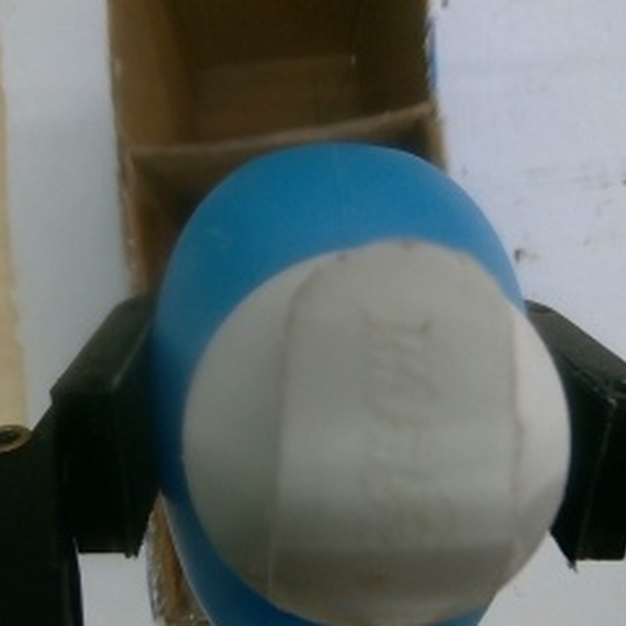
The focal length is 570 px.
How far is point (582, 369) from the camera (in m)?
0.080
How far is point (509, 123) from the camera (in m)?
0.326
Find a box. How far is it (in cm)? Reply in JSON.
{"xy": [251, 76], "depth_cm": 32.6}
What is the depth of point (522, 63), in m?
0.326
